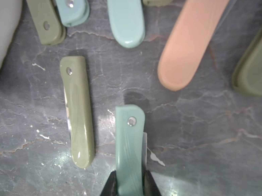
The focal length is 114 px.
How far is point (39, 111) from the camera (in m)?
0.122
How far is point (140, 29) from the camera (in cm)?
6.9
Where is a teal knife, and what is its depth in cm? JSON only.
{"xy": [129, 145], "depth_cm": 8.3}
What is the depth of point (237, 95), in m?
0.071
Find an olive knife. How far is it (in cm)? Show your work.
Pixel: (78, 111)
Endpoints: (71, 56), (86, 167)
Size in the image = √((86 - 71)² + (167 - 56)²) = 112 px
Actual size ≈ 9.6 cm
Distance from the camera = focal length · actual size / size in the image = 114 · 9.6 / 112 = 9.8 cm
